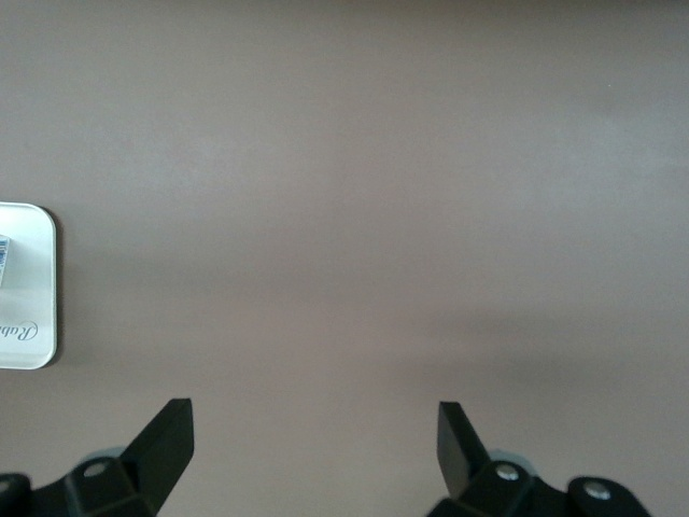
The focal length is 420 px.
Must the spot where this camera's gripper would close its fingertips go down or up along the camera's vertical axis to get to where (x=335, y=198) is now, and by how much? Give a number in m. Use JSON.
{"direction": "up", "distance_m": 0.140}

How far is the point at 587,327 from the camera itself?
57.2cm

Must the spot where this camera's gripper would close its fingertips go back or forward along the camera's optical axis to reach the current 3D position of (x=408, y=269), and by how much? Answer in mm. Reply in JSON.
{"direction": "forward", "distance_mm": 396}

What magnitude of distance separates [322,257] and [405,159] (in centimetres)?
16.8

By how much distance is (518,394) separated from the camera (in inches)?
22.85

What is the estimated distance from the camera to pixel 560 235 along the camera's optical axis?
55.7 cm

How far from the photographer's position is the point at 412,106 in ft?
1.760

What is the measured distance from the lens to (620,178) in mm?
550

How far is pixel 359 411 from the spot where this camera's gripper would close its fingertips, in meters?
0.444

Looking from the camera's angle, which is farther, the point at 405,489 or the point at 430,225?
the point at 405,489

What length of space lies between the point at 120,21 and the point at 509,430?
0.752 meters

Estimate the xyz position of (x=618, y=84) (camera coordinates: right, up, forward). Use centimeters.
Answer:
(35.3, 22.9, 53.7)

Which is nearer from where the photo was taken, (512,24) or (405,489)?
(512,24)

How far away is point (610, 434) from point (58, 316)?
78.7cm

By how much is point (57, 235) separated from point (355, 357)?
43.0 cm

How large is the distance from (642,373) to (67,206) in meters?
0.817

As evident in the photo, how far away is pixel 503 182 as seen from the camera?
549 mm

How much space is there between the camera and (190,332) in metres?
0.565

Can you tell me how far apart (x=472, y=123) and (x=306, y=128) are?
8.48 inches

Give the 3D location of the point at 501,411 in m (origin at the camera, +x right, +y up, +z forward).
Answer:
(0.216, -0.214, 0.583)

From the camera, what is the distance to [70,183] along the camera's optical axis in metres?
0.541

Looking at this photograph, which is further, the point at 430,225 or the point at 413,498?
the point at 413,498

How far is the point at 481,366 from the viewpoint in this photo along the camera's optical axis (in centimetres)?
57.5

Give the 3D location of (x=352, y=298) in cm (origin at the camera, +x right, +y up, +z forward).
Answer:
(0.7, -5.2, 56.3)

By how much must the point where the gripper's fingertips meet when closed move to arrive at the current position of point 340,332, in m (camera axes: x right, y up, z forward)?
(0.002, -0.038, 0.404)
